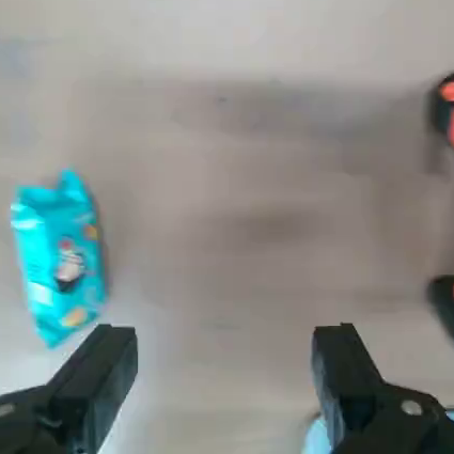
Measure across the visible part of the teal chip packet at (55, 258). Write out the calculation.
True span ≈ 5.6 cm
Opposite edges: (21, 266), (99, 249)
Span in pixels = sqrt((99 - 21)^2 + (266 - 249)^2) = 80 px
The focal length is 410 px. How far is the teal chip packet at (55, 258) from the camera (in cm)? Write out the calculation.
Depth = focal length * true span / span in pixels = 410 * 5.6 / 80 = 28.7 cm
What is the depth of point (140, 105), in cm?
29.5
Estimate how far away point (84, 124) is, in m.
0.299
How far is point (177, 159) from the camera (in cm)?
30.9
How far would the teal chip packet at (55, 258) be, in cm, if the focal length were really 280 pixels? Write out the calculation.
Depth = focal length * true span / span in pixels = 280 * 5.6 / 80 = 19.6 cm
